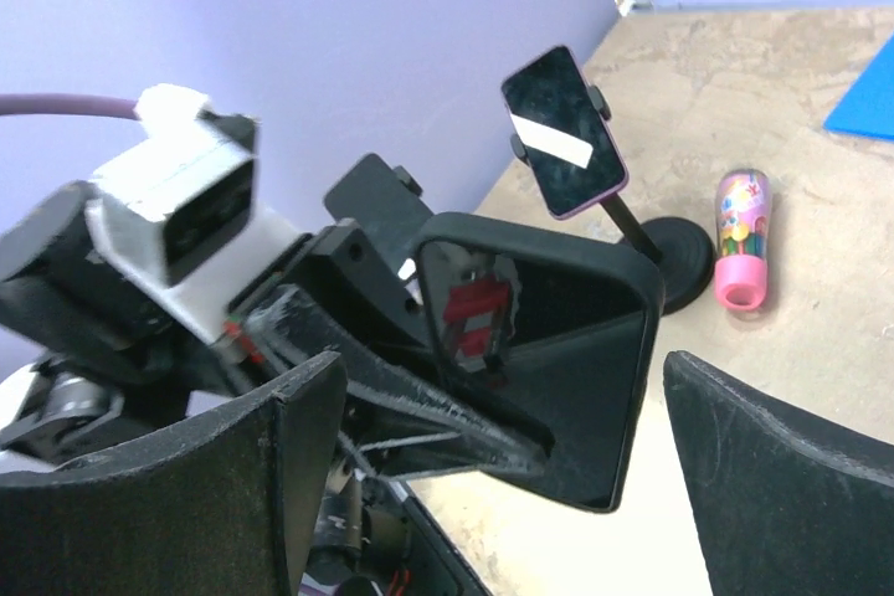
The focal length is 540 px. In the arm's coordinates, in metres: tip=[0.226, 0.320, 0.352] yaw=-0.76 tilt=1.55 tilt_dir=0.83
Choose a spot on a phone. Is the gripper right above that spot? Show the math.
Phone: at (571, 360)
Where the gripper would land: (607, 439)
Gap right in the picture ≈ 0.007 m, ignoring height (the point only appears left of the landing spot because of the viewpoint)
Gap up in the picture ≈ 0.012 m
Picture right, in the arm's axes = (cos(yaw), sin(yaw)) = (cos(-0.76), sin(-0.76)) = (0.725, -0.689)
Picture up, in the arm's axes = (-sin(yaw), cos(yaw)) = (0.689, 0.725)
Move = gap right × picture right + gap up × picture up = 0.007 × (0.725, -0.689) + 0.012 × (0.689, 0.725) = (0.013, 0.004) m
New position = tip + move = (0.226, 0.320) + (0.013, 0.004) = (0.239, 0.324) m
Distance to move = √(0.013² + 0.004²) = 0.014 m
Lined up (within 0.02 m)? 0.014 < 0.02, so yes
